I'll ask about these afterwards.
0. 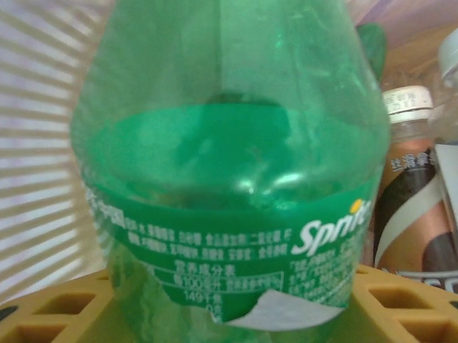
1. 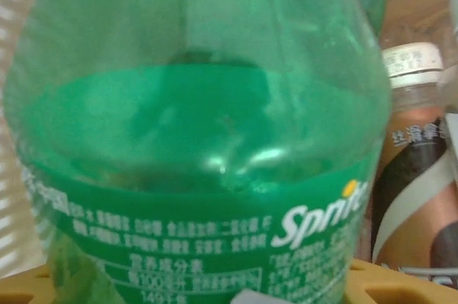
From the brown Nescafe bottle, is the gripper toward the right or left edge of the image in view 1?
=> Left.
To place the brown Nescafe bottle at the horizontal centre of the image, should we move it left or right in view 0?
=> Left.
